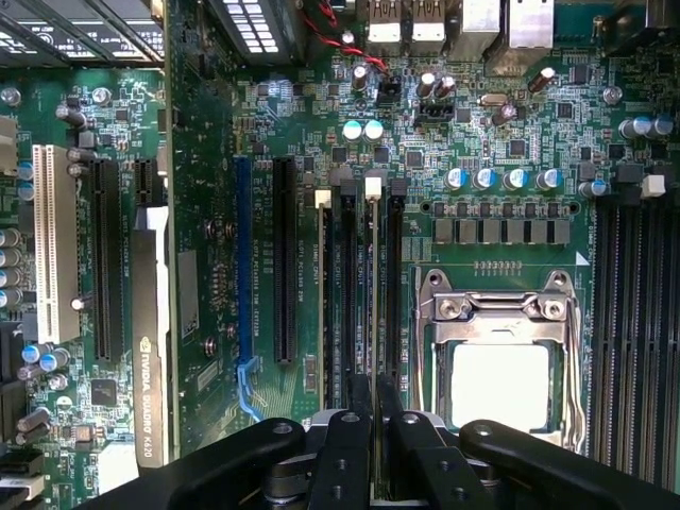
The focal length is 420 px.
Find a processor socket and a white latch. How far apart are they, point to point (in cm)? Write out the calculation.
Processor socket: pixel (498, 371), depth ~ 18.4 cm
White latch: pixel (372, 188), depth ~ 16.9 cm
Offset in the image plane ~ 9.7 cm
Depth offset = 18.4 - 16.9 = 1.5 cm
Straight-line distance = sqrt(offset in the image plane**2 + depth offset**2) = sqrt(9.7**2 + 1.5**2) = 9.8 cm
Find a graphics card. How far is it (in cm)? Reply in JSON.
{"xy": [148, 351], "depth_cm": 12.3}
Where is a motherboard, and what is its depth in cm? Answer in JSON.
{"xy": [510, 138], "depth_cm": 18.6}
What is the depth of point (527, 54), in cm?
16.2
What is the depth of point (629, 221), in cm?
18.4
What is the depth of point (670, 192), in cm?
17.6
